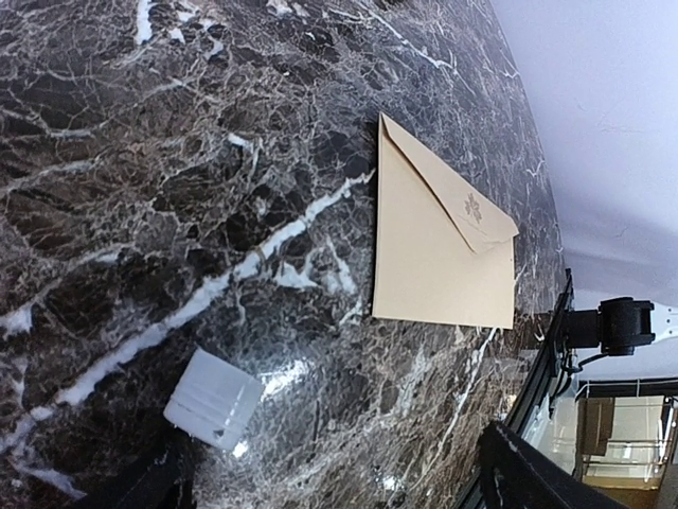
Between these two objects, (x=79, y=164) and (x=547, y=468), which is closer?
(x=547, y=468)

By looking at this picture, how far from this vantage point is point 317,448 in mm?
135

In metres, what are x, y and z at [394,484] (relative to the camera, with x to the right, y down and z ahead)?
(0.035, 0.123, 0.168)

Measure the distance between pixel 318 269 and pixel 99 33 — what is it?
0.122 m

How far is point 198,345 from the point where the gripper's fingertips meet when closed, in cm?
5.3

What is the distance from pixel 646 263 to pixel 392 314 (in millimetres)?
704

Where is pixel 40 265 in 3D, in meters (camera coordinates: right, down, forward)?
(-0.077, 0.003, 0.075)

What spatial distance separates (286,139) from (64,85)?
0.289 ft

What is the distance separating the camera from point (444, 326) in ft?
0.714

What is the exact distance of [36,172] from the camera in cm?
7.6

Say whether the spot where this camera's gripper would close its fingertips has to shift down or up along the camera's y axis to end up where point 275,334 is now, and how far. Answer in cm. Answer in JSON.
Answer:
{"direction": "up", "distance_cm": 2.6}

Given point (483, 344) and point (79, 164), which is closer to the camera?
point (79, 164)

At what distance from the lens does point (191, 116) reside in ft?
0.370

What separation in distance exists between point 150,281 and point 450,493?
0.242 m

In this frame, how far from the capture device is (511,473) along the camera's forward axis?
70 mm

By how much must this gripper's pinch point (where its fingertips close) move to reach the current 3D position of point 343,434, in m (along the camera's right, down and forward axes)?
(0.003, 0.024, 0.054)

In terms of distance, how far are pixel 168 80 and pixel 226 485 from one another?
141mm

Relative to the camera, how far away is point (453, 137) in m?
0.266

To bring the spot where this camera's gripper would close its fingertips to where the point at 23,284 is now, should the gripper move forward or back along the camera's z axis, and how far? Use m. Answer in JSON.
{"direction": "back", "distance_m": 0.021}

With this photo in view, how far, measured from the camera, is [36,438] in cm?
6.6

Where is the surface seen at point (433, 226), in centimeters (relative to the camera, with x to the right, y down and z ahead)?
(6.1, -1.7, 20.9)

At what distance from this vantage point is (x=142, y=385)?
3.63 inches

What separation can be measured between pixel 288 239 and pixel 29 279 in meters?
0.092

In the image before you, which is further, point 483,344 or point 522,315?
point 522,315

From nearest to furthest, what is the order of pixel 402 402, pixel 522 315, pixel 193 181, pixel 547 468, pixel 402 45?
1. pixel 547 468
2. pixel 193 181
3. pixel 402 402
4. pixel 402 45
5. pixel 522 315

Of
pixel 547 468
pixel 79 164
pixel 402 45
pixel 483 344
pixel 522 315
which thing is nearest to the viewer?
pixel 547 468

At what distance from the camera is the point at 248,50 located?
5.22 inches
